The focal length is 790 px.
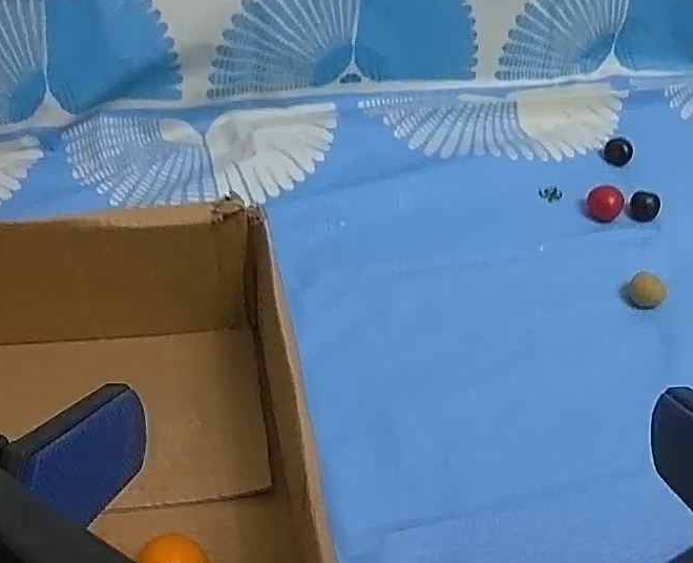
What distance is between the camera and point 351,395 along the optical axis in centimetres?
51.6

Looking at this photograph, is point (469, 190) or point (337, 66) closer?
point (469, 190)

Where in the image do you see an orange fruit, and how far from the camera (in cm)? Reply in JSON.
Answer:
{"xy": [174, 561], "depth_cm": 36.3}

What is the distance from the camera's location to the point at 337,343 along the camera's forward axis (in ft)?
1.80

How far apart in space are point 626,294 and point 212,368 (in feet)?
1.03

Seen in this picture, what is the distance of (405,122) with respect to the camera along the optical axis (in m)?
0.73

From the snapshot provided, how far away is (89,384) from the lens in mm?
480

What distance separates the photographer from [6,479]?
0.09 meters

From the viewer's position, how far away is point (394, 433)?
492 millimetres

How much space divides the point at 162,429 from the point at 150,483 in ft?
0.13

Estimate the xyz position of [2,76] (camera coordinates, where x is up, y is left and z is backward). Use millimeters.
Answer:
(183, 323, -660)

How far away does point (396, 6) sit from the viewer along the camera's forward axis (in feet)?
2.36

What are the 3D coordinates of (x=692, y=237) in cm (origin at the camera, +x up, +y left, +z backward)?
(3.3, -29.5, -62.2)

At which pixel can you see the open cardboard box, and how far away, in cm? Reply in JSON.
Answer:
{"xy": [277, 342], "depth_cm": 40.5}

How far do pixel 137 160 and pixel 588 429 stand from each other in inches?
17.95

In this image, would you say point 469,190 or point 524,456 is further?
point 469,190

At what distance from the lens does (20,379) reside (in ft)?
1.57

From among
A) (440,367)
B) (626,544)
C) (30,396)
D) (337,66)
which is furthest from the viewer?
(337,66)

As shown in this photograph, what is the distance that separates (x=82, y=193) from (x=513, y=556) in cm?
47.2
